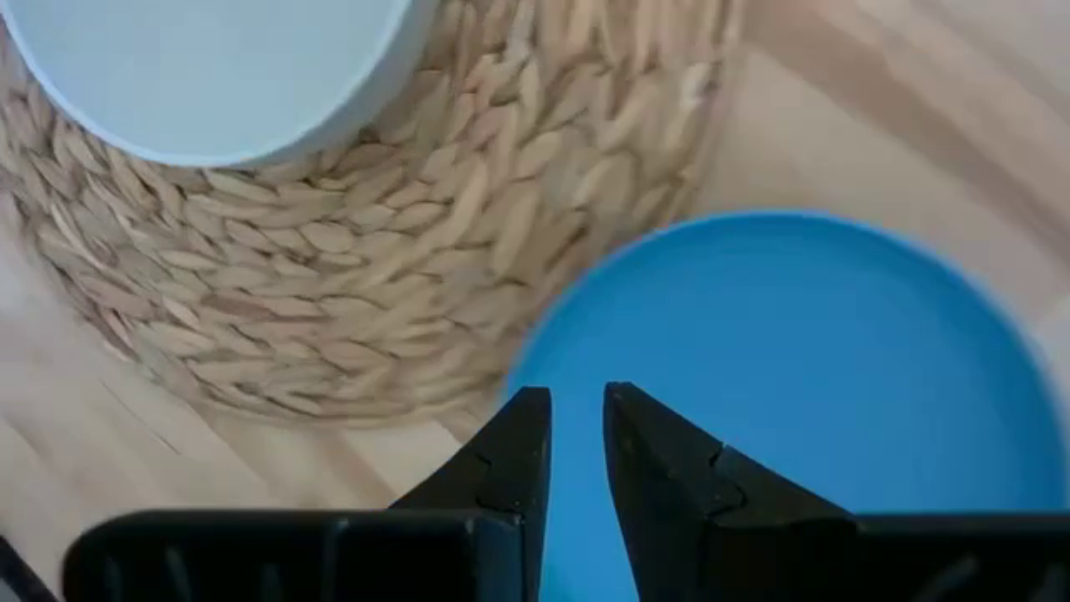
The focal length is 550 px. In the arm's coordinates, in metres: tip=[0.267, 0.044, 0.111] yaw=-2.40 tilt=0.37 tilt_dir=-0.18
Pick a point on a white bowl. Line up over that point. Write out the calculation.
White bowl: pixel (209, 82)
Where the gripper would land: (621, 331)
Offset right in the picture ≈ -0.137 m
Offset up in the picture ≈ 0.090 m
Picture right, in the arm's axes = (cos(yaw), sin(yaw)) = (cos(-2.40), sin(-2.40)) = (-0.737, -0.675)
Picture up, in the arm's axes = (-sin(yaw), cos(yaw)) = (0.675, -0.737)
Move = offset right · picture right + offset up · picture up = -0.137 · (-0.737, -0.675) + 0.090 · (0.675, -0.737) = (0.162, 0.026) m
New position = tip + move = (0.267, 0.044) + (0.162, 0.026) = (0.429, 0.070) m
Length of the move = √(0.162² + 0.026²) = 0.164 m
Already lined up (within 0.02 m)? 0.164 ≥ 0.02, so no
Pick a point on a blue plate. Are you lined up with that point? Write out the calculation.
Blue plate: pixel (786, 323)
Where the gripper would land: (621, 331)
Offset right in the picture ≈ 0.064 m
Offset up in the picture ≈ 0.004 m
Picture right, in the arm's axes = (cos(yaw), sin(yaw)) = (cos(-2.40), sin(-2.40)) = (-0.737, -0.675)
Picture up, in the arm's axes = (-sin(yaw), cos(yaw)) = (0.675, -0.737)
Move = offset right · picture right + offset up · picture up = 0.064 · (-0.737, -0.675) + 0.004 · (0.675, -0.737) = (-0.044, -0.046) m
New position = tip + move = (0.267, 0.044) + (-0.044, -0.046) = (0.223, -0.002) m
Length of the move = √((-0.044)² + (-0.046)²) = 0.064 m
Lined up (within 0.02 m)? 0.064 ≥ 0.02, so no
